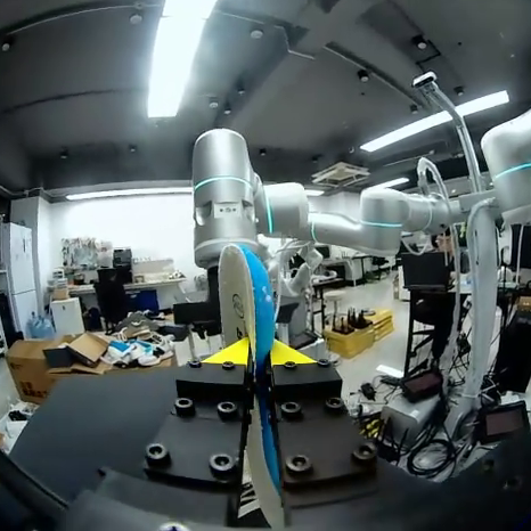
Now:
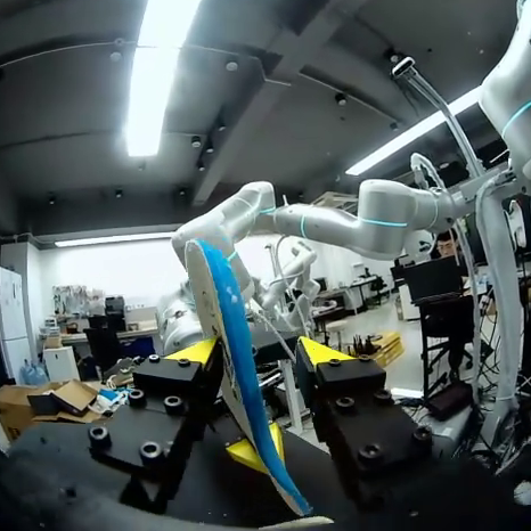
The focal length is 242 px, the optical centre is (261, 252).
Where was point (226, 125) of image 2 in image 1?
[245, 90]
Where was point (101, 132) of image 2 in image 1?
[118, 91]
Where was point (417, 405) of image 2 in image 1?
[396, 384]
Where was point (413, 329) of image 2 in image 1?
[405, 310]
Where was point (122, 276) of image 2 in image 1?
[131, 228]
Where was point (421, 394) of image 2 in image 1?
[401, 375]
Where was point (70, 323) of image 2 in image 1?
[77, 274]
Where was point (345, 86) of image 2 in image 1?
[370, 64]
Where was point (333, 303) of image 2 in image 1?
[333, 273]
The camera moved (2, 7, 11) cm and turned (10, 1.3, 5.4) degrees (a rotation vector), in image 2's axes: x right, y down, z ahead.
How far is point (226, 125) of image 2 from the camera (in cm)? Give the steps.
Same point in image 1: (245, 90)
Lens distortion: too large to triangulate
Depth by eye ≈ 278.5 cm
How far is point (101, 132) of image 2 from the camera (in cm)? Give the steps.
Same point in image 1: (118, 91)
Lens distortion: too large to triangulate
Depth by eye ≈ 243.3 cm
